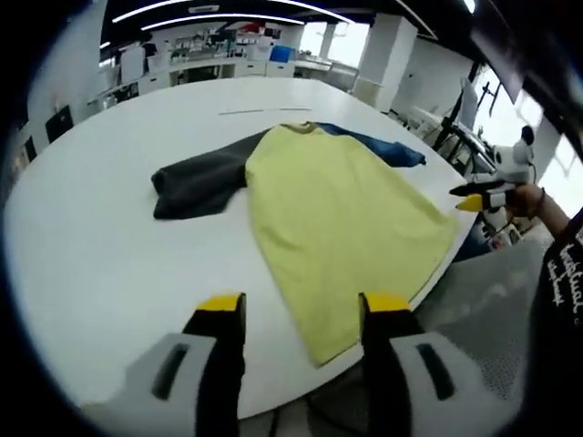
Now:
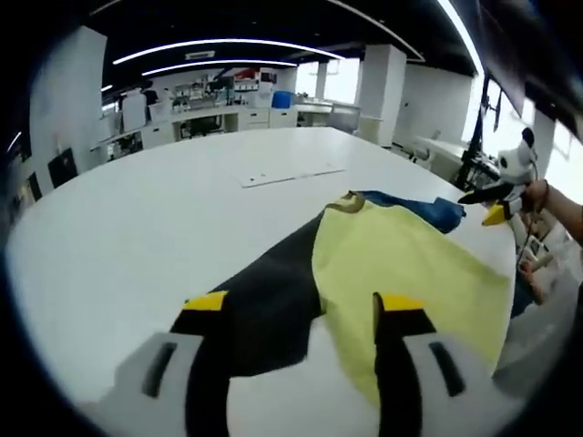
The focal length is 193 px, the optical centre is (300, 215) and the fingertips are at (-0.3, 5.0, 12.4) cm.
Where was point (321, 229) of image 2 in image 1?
[266, 136]
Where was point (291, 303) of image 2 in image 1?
[221, 172]
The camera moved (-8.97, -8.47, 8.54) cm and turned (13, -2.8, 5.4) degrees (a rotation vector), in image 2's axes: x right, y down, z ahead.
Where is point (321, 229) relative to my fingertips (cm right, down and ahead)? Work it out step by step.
In image 1: (266, 136)
Lens distortion: small
With the camera's turn undone = (266, 136) rotated by (-13, 2.8, -5.4) degrees = (273, 187)
Shift in x = 273 − 321 = -48 px
Pixels from centre = 273 − 300 = -27 px
Depth = (focal length × move right − pixels from centre × move ahead) ÷ shift = (193 × (-8.97) − (-27) × 8.54) ÷ (-48) = (-1731.21 − (-230.58)) ÷ (-48) = -1500.63 ÷ (-48) = 31.3 cm
Right of the camera = (x − centre x) × depth ÷ focal length = (321 − 300) × 31.3 ÷ 193 = 3.4 cm
Down from the camera = (y − centre y) × depth ÷ focal length = (229 − 215) × 31.3 ÷ 193 = 2.3 cm
Offset = (right, down, depth) − fingertips = (3.4, 2.3, 31.3) − (-0.3, 5.0, 12.4) = (3.7, -2.7, 18.9) cm
Between the fingers? no
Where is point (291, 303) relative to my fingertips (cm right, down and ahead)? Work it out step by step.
In image 1: (221, 172)
Lens distortion: too large to triangulate
Depth by eye ≈ 19.0 cm
Right of the camera ≈ -1.0 cm
Down from the camera ≈ 9.4 cm
Offset = (right, down, depth) − fingertips = (-1.0, 9.4, 19.0) − (-0.3, 5.0, 12.4) = (-0.7, 4.4, 6.6) cm
Between the fingers? no
